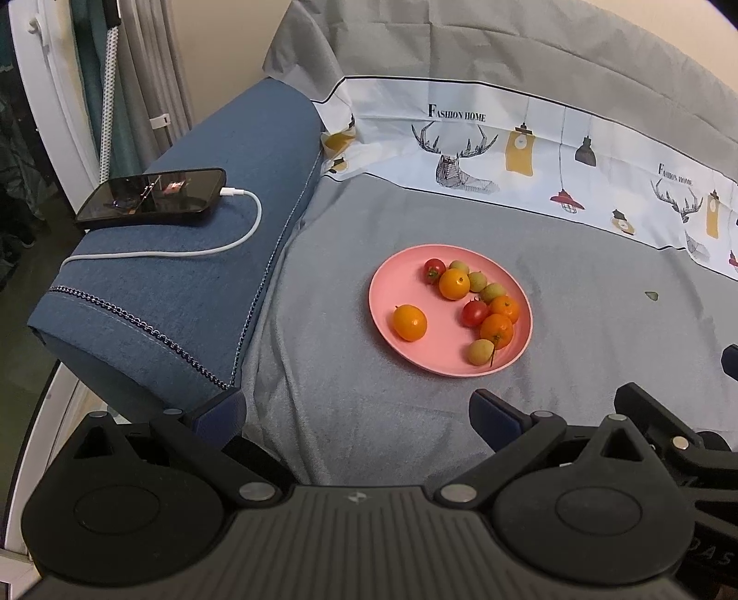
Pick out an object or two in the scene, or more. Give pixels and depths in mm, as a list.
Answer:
- visible fruits [475, 305]: 383 mm
- grey cover [577, 296]: 431 mm

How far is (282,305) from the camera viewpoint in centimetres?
38.1

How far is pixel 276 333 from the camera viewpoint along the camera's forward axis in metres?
0.35

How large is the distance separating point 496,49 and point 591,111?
25.5 cm

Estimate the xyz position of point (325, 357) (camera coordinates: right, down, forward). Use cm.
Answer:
(-3.8, 5.2, 36.5)

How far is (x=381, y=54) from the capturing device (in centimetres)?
54.2

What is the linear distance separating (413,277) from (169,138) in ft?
2.27

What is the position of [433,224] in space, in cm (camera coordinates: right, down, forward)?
(11.5, -13.3, 52.2)

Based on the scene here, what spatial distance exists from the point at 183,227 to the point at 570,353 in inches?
17.77

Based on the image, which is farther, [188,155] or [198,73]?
[198,73]

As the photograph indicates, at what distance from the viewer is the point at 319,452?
0.30m

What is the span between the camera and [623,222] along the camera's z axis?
0.55 meters

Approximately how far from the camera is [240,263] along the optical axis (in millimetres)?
325

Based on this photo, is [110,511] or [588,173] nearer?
[110,511]

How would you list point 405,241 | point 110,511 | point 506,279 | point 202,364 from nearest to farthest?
point 110,511, point 202,364, point 506,279, point 405,241

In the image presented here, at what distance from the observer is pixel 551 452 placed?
79mm

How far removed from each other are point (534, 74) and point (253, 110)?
0.56 m

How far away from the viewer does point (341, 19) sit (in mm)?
499
